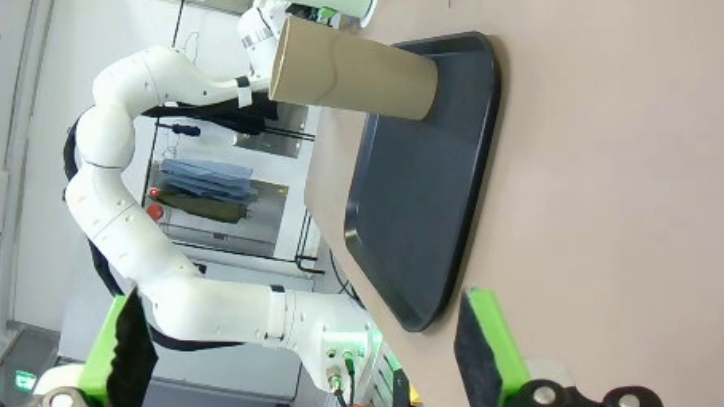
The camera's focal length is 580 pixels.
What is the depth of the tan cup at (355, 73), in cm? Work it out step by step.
True size ≈ 6.8 cm
Edges: (349, 108), (361, 39)
Size in the image = √((361 − 349)² + (108 − 39)²) = 70 px
Distance = focal length × true size / size in the image = 580 × 6.8 / 70 = 56.3 cm
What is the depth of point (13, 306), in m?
4.20
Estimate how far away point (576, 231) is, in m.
0.30
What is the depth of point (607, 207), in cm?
28.1
